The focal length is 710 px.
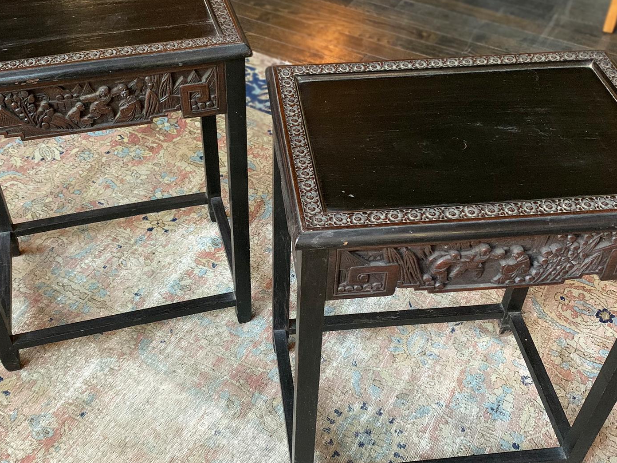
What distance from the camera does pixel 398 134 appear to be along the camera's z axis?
51.0 inches

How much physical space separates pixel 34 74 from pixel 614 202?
1060mm

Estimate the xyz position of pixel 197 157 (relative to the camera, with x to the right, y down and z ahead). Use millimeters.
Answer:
(-383, -253, 2450)

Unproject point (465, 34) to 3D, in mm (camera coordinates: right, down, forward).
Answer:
(698, -878, 3188)

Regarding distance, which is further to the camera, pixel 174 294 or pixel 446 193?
pixel 174 294

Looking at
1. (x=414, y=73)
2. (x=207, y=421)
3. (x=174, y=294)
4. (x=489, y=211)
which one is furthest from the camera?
(x=174, y=294)

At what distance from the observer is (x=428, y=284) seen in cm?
121

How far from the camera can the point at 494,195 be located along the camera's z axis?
1.18m

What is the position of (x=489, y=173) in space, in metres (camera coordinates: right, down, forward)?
(0.31, -0.10, 1.23)

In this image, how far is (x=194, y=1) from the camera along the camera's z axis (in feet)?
5.14

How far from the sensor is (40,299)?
1975 mm

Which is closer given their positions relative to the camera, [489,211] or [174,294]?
[489,211]

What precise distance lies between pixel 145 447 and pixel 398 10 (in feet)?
7.94

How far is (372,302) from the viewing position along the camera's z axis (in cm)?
203

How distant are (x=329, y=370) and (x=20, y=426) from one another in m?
0.76

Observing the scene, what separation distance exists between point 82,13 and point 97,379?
0.88m

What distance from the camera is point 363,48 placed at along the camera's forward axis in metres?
3.08

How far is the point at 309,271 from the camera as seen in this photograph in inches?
45.3

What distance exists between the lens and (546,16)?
3320 millimetres

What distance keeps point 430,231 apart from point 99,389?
103 cm

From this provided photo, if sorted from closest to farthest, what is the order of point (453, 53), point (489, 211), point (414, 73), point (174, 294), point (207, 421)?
point (489, 211) → point (414, 73) → point (207, 421) → point (174, 294) → point (453, 53)

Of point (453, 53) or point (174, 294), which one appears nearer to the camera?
point (174, 294)

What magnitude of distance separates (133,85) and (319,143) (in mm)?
419
